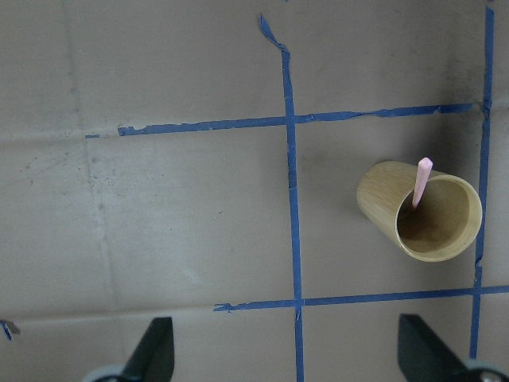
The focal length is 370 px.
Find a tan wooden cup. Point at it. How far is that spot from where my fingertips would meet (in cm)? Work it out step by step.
Where the fingertips would meet: at (284, 326), depth ≈ 16.0 cm
Tan wooden cup: at (435, 232), depth ≈ 38.7 cm
Forward = object depth - fingertip depth = 38.7 - 16.0 = 22.7 cm
Right of the fingertips ≈ 17.5 cm
Down from the fingertips ≈ -1.3 cm
Distance = √(forward² + right² + down²) = √(22.7² + 17.5² + (-1.3)²) = 28.7 cm
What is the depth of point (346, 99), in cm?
43.9
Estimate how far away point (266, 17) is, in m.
0.421
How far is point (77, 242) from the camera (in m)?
0.473
